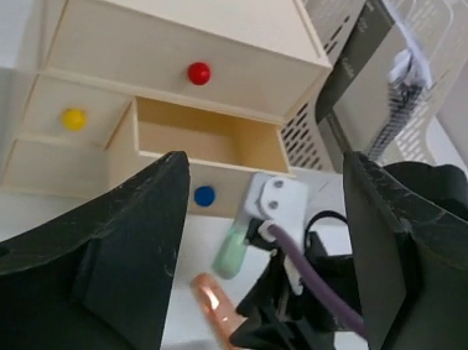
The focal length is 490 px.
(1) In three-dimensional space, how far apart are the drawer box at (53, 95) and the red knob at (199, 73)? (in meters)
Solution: 0.116 meters
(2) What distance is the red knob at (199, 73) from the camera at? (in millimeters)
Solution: It's roughly 393 millimeters from the lens.
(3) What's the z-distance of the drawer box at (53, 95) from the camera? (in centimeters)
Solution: I'd say 38.0 centimeters.
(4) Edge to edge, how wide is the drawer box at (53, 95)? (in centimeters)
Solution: Around 7.1 centimeters, I'd say.
